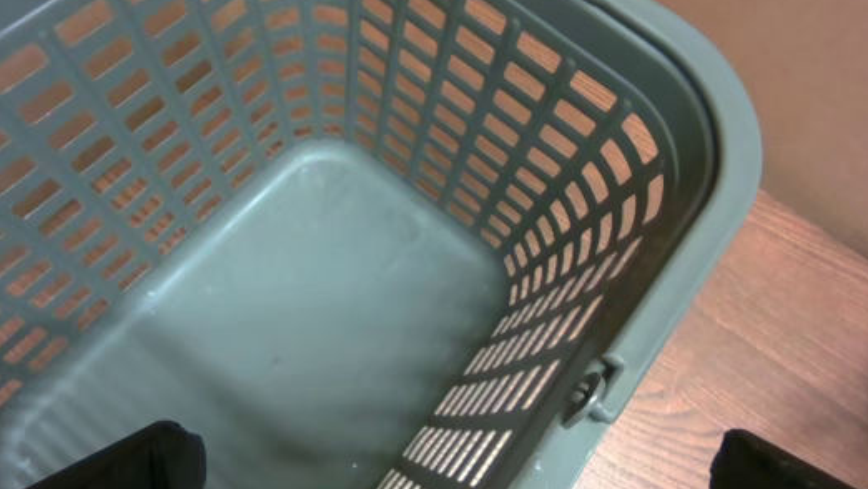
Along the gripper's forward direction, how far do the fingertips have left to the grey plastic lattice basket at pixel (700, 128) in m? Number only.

0.152

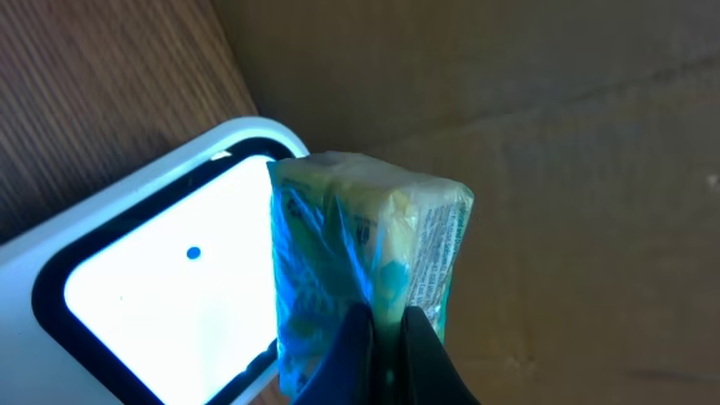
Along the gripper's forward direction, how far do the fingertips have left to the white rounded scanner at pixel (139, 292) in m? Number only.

0.024

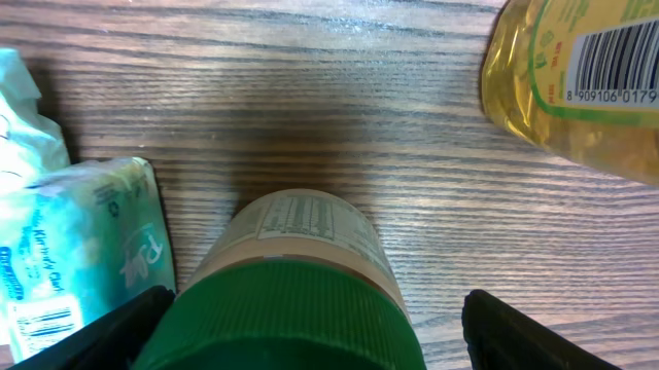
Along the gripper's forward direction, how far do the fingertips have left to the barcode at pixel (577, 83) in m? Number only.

0.012

